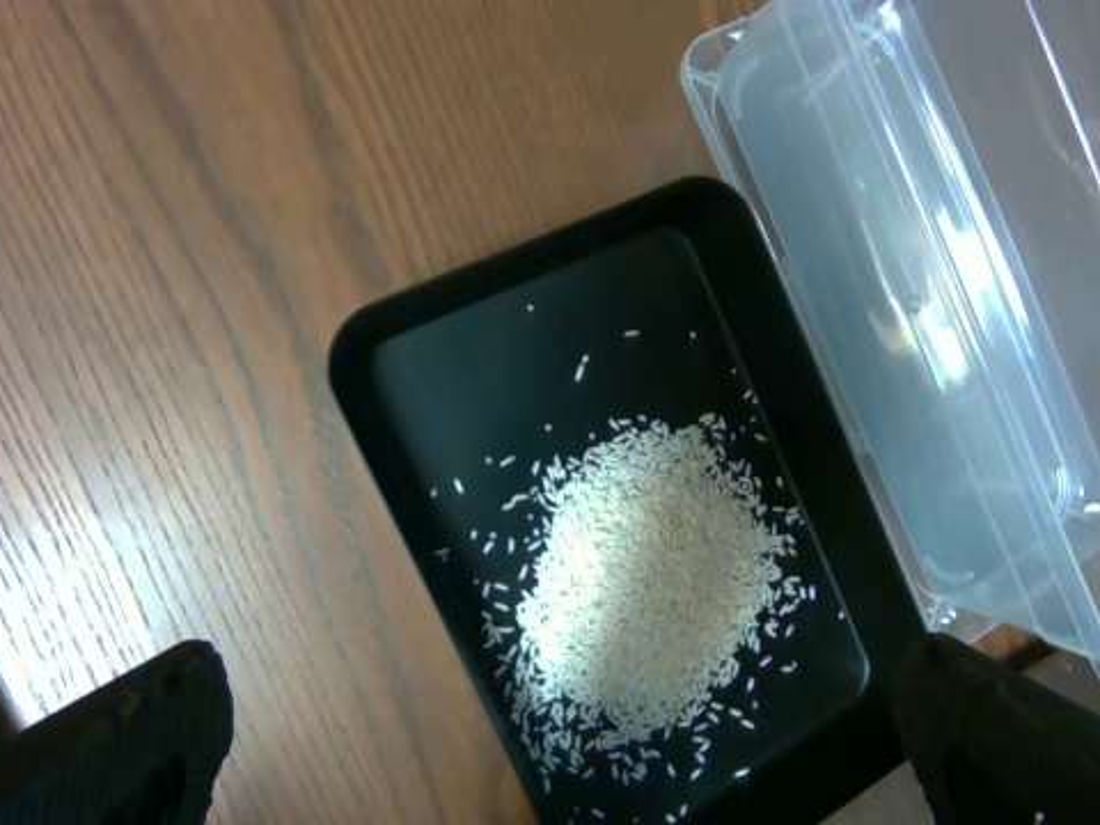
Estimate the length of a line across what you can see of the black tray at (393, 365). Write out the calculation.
Physical span ≈ 18.9 cm
Edges: (447, 626), (848, 456)
Apparent span = √((848 − 447)² + (626 − 456)²) = 436 px
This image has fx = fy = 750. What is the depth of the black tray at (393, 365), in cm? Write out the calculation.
Distance from the camera = focal length × physical span ÷ apparent span = 750 × 18.9 ÷ 436 = 32.5 cm
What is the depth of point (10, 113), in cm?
27.1
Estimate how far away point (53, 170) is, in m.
0.274
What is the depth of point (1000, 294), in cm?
38.2
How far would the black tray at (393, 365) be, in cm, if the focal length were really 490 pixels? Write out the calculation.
Distance from the camera = focal length × physical span ÷ apparent span = 490 × 18.9 ÷ 436 = 21.2 cm
